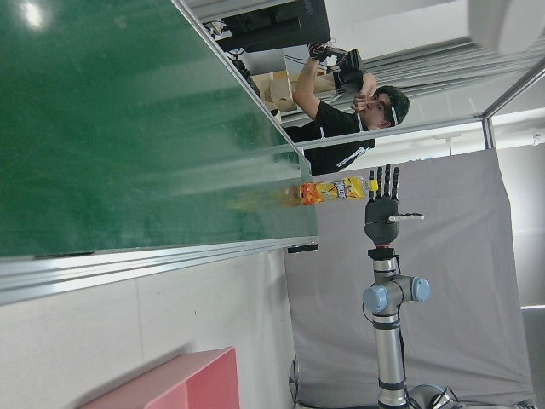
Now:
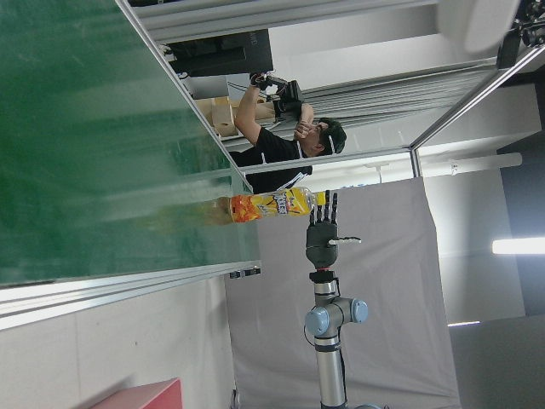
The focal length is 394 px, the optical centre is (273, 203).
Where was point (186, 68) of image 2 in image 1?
[242, 43]
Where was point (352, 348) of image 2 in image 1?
[414, 326]
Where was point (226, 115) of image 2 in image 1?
[284, 90]
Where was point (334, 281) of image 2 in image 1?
[394, 258]
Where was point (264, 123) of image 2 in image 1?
[324, 96]
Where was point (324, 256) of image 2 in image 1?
[384, 232]
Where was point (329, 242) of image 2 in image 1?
[390, 218]
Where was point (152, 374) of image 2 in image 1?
[212, 342]
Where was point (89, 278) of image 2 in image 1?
[129, 251]
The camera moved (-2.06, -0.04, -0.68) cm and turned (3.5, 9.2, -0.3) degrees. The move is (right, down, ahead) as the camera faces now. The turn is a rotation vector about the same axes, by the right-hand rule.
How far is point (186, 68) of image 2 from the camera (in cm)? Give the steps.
In image 1: (242, 43)
Lens distortion: small
Without the rotation = (242, 43) rotated by (-3.5, -9.2, 0.3) degrees = (179, 66)
Shift in x = 179 - 186 = -7 px, too small to triangulate
Depth ≈ 121.8 cm
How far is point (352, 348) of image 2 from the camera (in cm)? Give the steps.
In image 1: (414, 326)
Lens distortion: small
Without the rotation = (414, 326) rotated by (-3.5, -9.2, 0.3) degrees = (347, 348)
Shift in x = 347 - 352 = -5 px, too small to triangulate
Depth ≈ 164.3 cm
